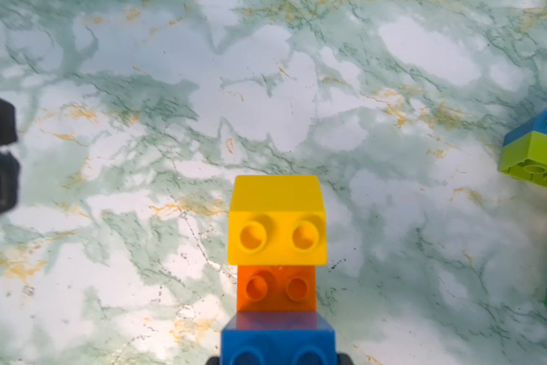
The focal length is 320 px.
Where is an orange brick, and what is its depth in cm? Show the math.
Location: (274, 289)
Edge pixels: (237, 288), (315, 288)
Size in the image = 315 - 237 = 78 px
True size ≈ 2.7 cm
Depth = focal length * true size / size in the image = 320 * 2.7 / 78 = 11.1 cm
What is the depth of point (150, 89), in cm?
26.4
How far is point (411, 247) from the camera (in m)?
0.229
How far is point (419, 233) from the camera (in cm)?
23.1
